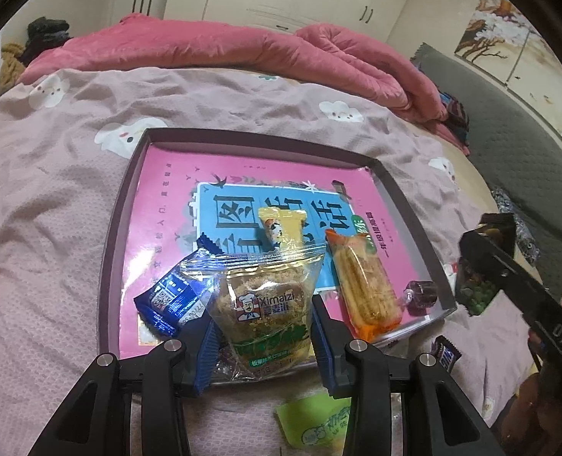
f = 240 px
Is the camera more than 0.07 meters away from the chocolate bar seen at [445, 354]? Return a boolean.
True

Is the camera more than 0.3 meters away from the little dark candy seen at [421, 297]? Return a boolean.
False

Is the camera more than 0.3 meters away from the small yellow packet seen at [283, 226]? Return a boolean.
False

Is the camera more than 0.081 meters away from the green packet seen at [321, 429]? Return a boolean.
True

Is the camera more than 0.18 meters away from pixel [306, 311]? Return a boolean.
False

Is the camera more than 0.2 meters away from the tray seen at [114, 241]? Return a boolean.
False

